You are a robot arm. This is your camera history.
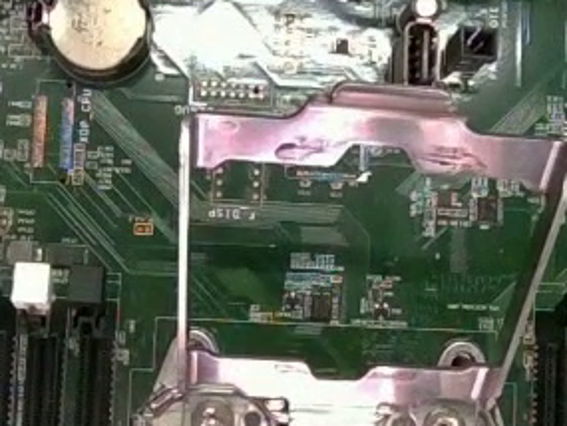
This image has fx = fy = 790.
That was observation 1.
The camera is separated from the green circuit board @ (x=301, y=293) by 16 cm.
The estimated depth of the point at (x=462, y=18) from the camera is 17 cm.
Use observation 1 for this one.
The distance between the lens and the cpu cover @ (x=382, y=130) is 16 cm.
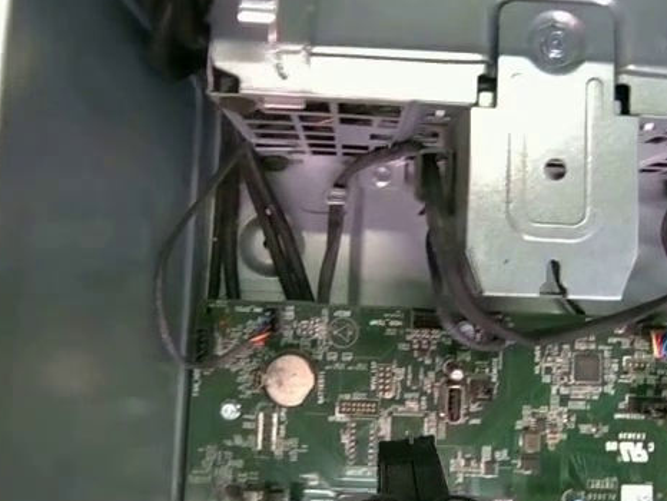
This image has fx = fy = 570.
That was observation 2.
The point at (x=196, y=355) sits 23 cm from the camera.
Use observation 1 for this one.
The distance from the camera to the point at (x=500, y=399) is 16 cm.
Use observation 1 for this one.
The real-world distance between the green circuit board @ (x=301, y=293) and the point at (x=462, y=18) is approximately 7 cm.
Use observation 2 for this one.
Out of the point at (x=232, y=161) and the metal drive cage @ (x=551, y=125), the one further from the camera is the point at (x=232, y=161).
